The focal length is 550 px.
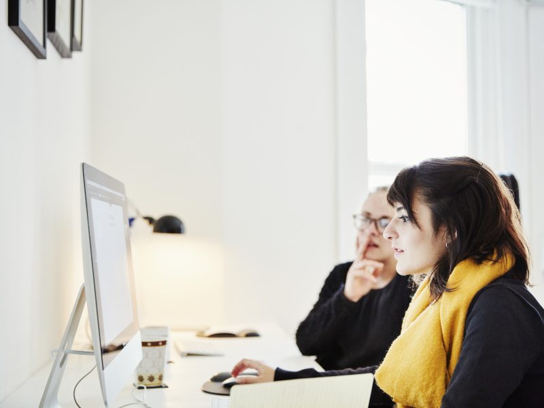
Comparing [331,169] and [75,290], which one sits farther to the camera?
[331,169]

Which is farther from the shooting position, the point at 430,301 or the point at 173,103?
the point at 173,103

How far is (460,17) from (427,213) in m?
2.34

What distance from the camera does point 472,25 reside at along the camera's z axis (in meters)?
3.09

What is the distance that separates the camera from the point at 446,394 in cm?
93

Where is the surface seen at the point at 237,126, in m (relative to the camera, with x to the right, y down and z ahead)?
(-0.16, -0.35, 2.51)

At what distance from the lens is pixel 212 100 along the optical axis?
8.09ft

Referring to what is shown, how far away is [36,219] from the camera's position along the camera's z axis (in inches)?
55.7

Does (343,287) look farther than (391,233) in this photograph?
Yes

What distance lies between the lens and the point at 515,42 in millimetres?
3018

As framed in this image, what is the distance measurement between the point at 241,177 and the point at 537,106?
1.75 metres

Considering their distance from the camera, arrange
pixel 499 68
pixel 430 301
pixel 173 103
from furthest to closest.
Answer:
pixel 499 68, pixel 173 103, pixel 430 301

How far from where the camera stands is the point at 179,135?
2424 mm

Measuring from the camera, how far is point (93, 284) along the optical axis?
91 cm

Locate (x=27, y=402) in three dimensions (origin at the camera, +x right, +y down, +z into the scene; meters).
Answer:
(-0.53, 0.43, 1.19)

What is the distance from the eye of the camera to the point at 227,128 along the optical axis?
2.49 meters

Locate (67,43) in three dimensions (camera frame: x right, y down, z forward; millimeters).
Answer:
(-640, -501, 1731)

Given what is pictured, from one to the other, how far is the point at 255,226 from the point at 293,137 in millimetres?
456

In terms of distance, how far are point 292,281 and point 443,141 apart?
1.20 m

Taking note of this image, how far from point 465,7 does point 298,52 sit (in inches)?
43.9

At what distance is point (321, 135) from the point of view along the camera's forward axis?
2646mm

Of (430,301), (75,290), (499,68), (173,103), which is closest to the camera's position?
(430,301)

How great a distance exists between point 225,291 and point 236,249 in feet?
0.62
